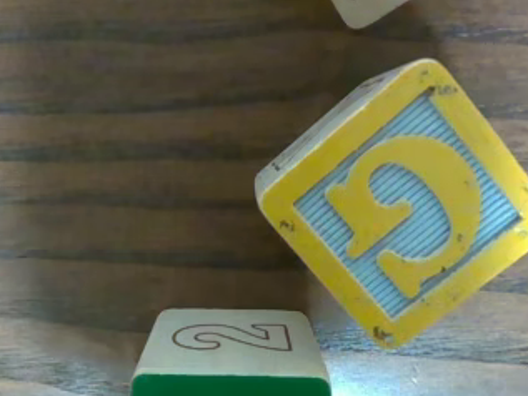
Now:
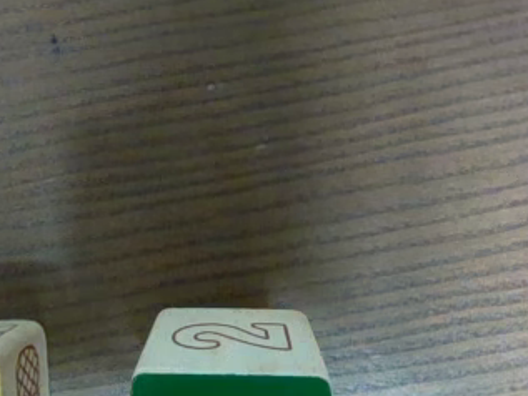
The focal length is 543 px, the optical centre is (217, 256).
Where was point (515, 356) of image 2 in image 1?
out of view
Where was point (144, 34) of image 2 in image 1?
out of view
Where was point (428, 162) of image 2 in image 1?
out of view
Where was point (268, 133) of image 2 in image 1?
out of view
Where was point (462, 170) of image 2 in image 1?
out of view
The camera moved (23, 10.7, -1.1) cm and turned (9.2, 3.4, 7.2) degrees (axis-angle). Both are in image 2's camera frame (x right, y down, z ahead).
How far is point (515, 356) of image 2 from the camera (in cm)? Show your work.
In image 1: out of view, so can't triangulate
Estimated depth ≈ 13.4 cm
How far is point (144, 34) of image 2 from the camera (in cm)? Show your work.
In image 1: out of view, so can't triangulate
Estimated depth ≈ 12.5 cm
